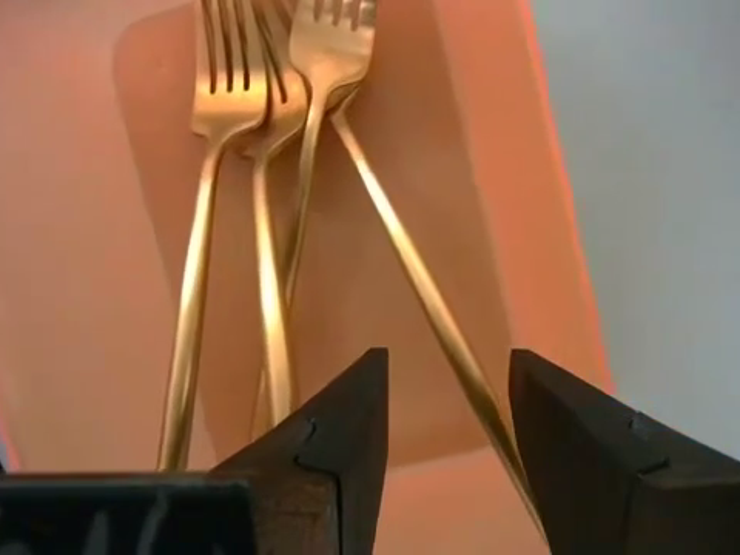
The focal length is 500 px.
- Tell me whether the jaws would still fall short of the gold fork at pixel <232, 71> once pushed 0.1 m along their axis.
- No.
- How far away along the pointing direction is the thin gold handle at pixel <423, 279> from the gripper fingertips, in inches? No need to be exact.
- Roughly 2 in.
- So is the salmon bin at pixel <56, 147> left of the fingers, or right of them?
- Left.
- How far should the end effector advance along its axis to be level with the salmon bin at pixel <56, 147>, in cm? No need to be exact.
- Roughly 7 cm.
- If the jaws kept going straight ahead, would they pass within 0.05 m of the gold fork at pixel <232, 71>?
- No.
